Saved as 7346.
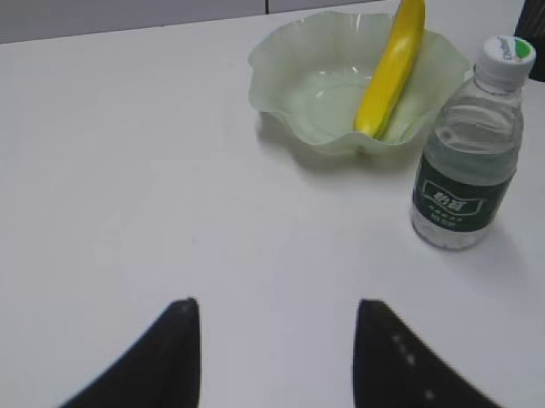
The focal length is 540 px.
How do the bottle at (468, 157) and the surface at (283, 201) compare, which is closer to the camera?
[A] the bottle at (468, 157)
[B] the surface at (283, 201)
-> A
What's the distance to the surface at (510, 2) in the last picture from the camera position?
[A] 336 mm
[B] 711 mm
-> B
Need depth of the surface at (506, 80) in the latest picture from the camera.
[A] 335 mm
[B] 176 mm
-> A
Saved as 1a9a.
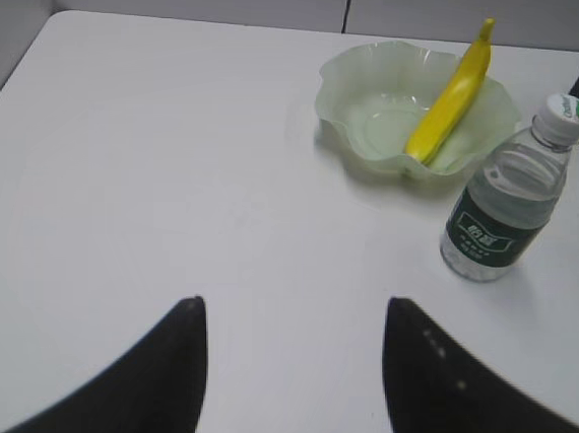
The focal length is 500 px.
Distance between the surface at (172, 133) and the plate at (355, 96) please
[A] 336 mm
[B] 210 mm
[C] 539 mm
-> B
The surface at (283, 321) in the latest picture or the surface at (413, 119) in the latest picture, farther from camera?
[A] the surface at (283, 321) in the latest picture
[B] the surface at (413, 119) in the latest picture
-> B
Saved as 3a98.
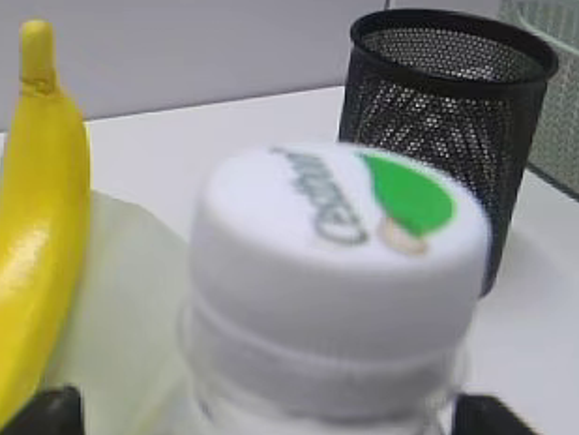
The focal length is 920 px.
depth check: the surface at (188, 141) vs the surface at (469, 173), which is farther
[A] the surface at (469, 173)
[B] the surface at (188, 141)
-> B
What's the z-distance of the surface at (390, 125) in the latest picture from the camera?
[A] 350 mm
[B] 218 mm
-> A
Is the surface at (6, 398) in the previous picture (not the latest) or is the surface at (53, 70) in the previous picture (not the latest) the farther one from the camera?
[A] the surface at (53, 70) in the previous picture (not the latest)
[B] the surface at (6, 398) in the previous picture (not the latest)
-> A
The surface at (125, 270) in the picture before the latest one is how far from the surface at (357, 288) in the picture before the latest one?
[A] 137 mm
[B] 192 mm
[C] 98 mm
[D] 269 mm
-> B
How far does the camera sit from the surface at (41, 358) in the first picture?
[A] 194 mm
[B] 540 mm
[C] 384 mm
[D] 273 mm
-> C
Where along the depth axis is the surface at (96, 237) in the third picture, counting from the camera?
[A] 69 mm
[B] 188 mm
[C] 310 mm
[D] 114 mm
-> C
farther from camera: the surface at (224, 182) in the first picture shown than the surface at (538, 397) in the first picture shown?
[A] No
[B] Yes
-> B
